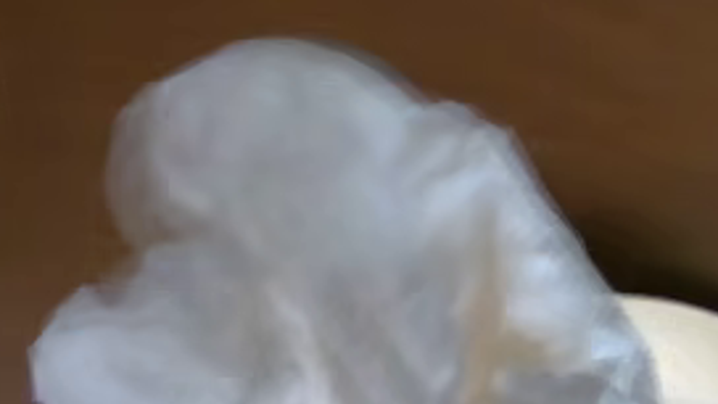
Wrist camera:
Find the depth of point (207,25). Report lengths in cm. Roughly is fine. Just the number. 35
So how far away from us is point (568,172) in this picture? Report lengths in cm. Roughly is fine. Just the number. 33
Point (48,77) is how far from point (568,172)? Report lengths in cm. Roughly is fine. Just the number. 20
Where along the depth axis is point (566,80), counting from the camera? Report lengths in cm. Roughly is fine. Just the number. 34
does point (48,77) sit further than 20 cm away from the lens yes
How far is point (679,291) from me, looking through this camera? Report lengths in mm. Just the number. 327
